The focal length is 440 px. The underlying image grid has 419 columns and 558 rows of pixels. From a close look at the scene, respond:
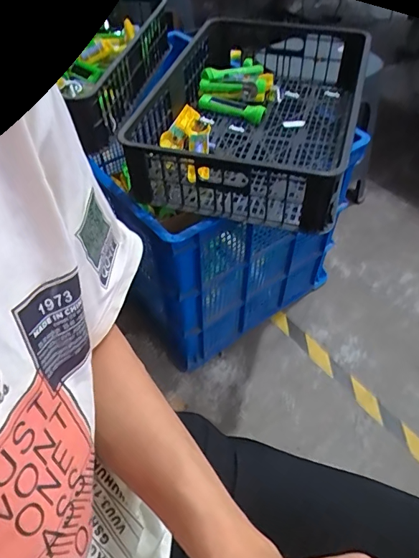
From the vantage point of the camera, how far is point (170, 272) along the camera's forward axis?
0.917m

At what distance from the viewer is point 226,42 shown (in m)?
1.129

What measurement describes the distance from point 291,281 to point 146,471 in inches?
37.40

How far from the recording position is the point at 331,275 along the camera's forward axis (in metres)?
1.379

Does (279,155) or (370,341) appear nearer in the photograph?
(279,155)

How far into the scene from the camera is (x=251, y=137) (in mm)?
974

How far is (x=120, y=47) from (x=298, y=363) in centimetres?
96.9

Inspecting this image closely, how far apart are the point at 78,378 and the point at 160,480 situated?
0.093 m

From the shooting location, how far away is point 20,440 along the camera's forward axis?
9.43 inches

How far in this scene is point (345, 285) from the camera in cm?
134.7

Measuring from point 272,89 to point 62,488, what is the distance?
1030 millimetres

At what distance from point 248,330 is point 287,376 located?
0.545ft

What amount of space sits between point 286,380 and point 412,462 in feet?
1.155

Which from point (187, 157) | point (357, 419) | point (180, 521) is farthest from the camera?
point (357, 419)

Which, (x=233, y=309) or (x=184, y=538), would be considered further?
(x=233, y=309)

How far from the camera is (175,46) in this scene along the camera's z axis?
1.257 meters

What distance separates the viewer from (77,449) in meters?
0.289

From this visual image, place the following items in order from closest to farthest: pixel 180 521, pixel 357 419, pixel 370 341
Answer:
pixel 180 521, pixel 357 419, pixel 370 341

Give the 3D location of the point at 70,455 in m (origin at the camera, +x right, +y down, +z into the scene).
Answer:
(-0.090, 0.114, 0.283)

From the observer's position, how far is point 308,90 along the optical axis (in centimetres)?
107.9

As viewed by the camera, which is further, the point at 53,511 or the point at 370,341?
the point at 370,341

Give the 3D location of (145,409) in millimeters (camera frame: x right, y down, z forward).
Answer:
(-50, 102, 341)

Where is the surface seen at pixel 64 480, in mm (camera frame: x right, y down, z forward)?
(-93, 128, 277)
